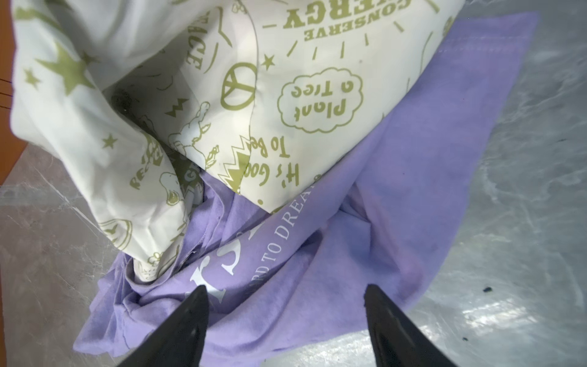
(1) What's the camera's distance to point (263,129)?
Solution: 0.124 m
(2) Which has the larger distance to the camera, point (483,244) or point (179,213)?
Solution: Point (179,213)
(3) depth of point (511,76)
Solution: 0.118 m
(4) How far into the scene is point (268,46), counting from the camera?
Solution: 0.122 m
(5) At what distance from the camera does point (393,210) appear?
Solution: 0.139 m
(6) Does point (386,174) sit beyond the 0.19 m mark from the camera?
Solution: No
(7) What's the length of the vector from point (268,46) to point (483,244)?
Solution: 0.170 m
